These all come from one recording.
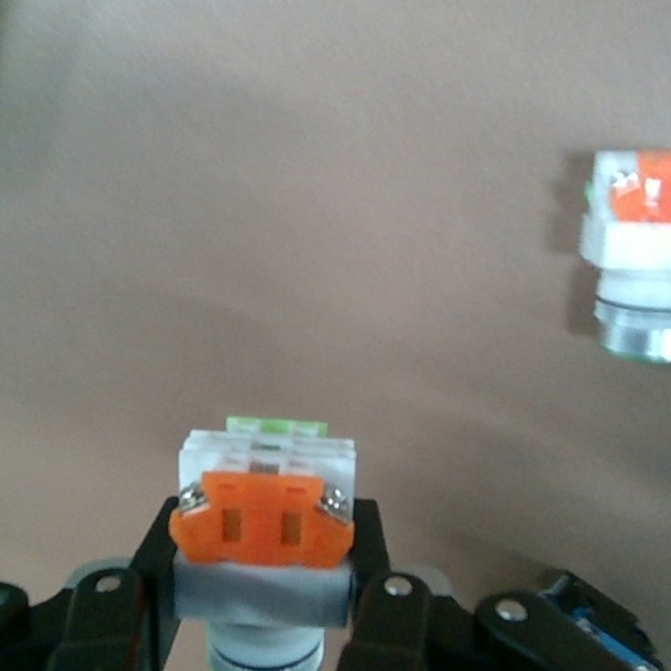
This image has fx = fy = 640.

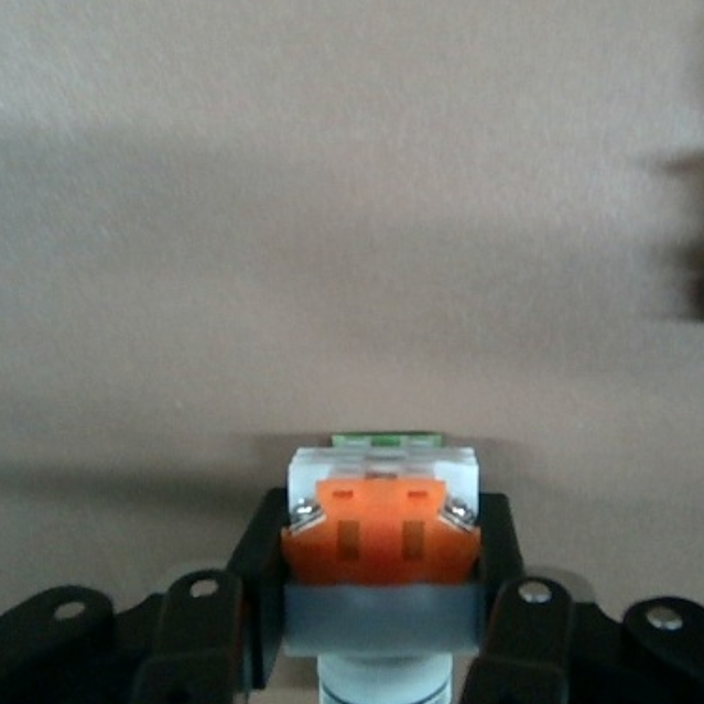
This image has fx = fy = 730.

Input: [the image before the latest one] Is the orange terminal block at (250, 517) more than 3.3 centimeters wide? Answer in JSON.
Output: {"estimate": false}
